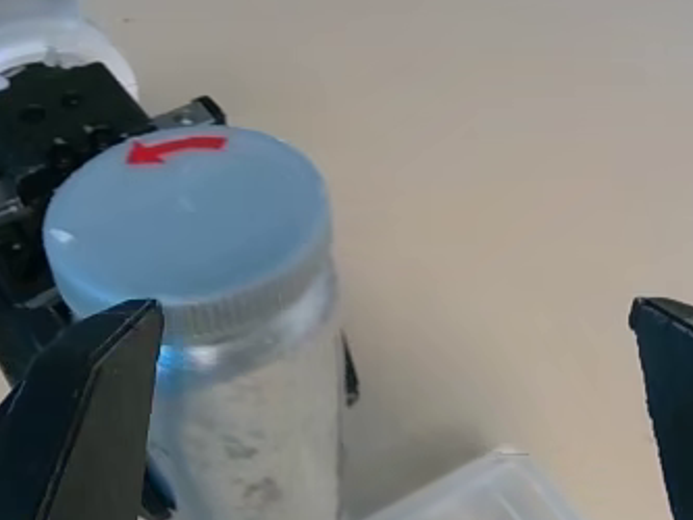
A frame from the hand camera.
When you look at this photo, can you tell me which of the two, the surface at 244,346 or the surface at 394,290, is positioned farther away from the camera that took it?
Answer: The surface at 394,290.
